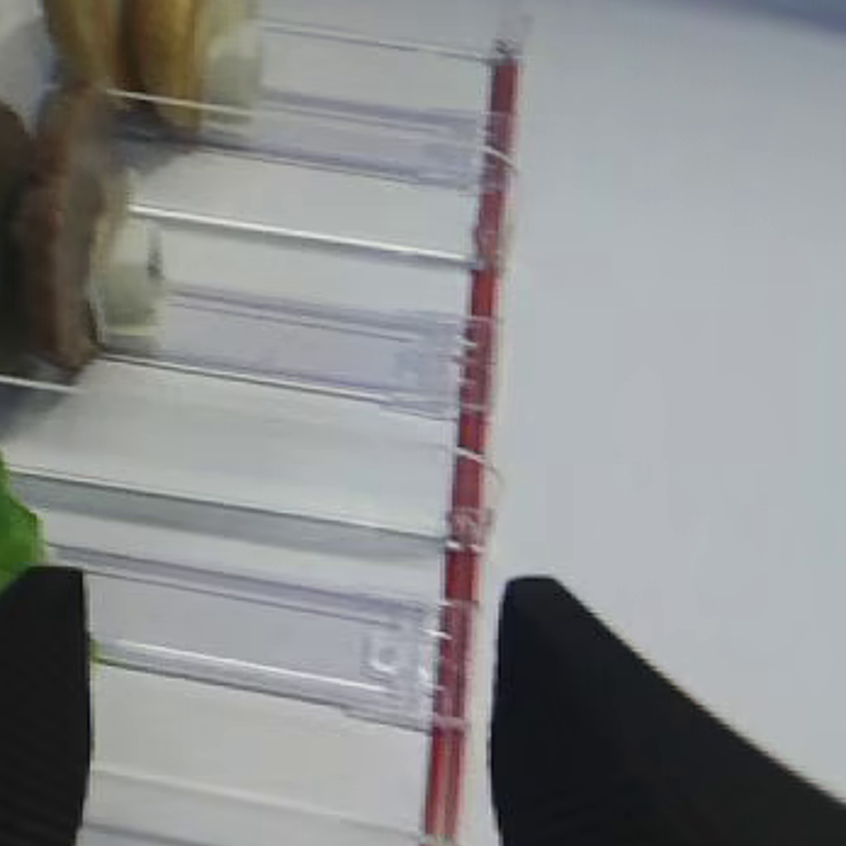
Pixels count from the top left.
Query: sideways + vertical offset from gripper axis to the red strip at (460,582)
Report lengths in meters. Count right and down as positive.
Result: 0.050, 0.128
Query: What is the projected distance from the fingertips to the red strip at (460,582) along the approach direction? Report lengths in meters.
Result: 0.223
